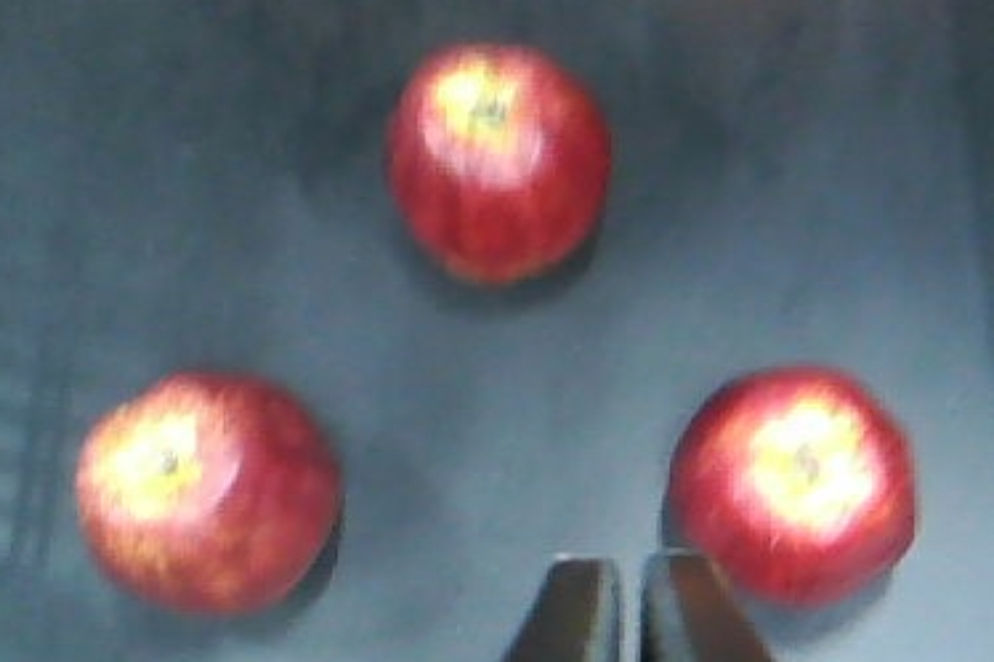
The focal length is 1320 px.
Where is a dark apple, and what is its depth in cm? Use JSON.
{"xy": [211, 479], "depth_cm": 37.0}
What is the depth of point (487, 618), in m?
0.427
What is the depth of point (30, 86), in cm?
50.5
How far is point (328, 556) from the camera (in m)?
0.436
